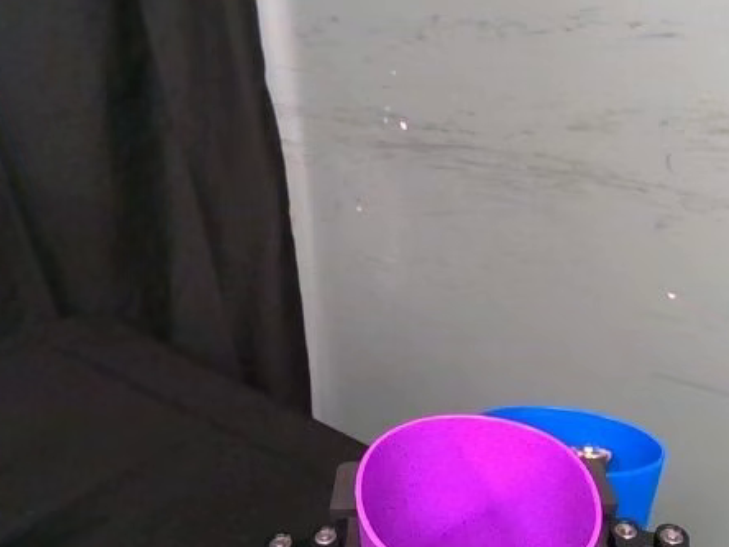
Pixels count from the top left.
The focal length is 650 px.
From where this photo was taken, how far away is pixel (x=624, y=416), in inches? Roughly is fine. The depth is 27 in.
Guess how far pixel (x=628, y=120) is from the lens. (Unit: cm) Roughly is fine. That's 56 cm.
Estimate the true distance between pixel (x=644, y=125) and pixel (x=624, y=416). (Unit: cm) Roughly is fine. Roughly 31 cm in a straight line.
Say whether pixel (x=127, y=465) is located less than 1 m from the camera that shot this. Yes
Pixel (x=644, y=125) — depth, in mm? It's roughly 556 mm from the lens.
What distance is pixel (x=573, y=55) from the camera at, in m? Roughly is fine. I'd estimate 0.58 m.
